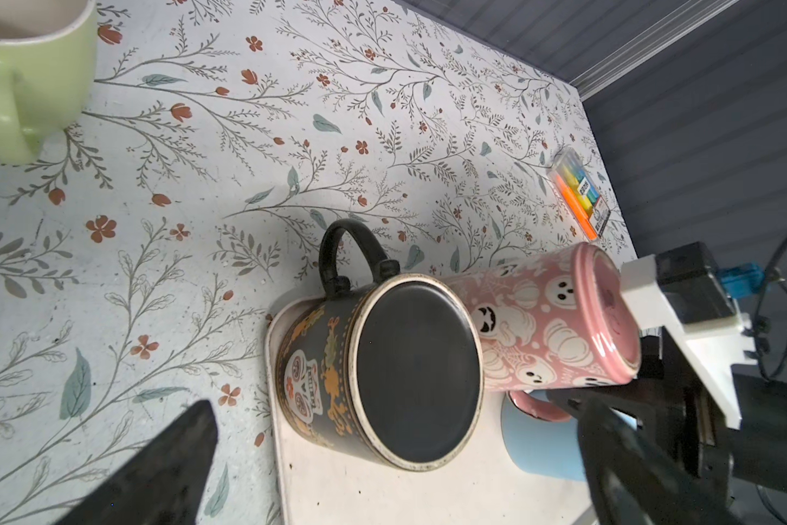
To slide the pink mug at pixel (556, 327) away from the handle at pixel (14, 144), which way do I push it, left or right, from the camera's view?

Right.

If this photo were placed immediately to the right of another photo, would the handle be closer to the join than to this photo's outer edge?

Yes.

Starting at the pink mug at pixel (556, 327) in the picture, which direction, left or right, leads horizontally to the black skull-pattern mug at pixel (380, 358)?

Left.

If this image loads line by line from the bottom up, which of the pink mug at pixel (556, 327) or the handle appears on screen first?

The pink mug.

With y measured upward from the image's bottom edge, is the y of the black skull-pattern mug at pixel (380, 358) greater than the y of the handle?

No.

